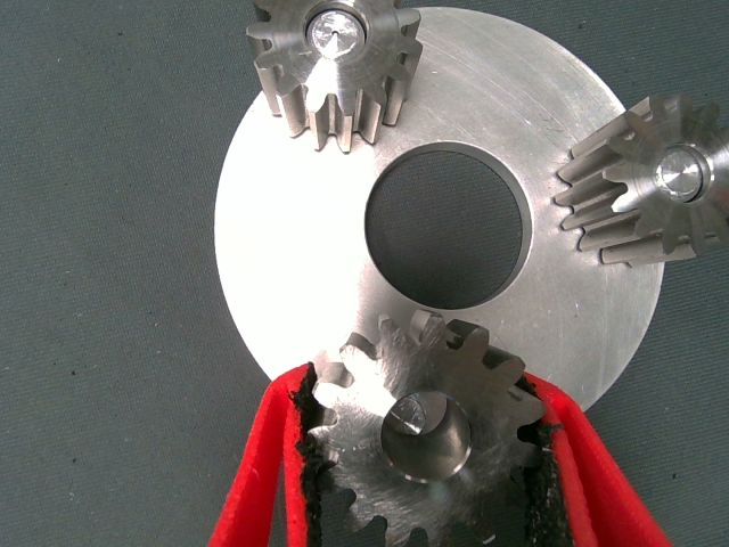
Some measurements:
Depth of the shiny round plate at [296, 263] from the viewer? About 5.0 inches
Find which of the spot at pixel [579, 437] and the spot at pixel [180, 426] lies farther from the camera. The spot at pixel [180, 426]
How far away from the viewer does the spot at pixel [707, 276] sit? About 5.6 inches
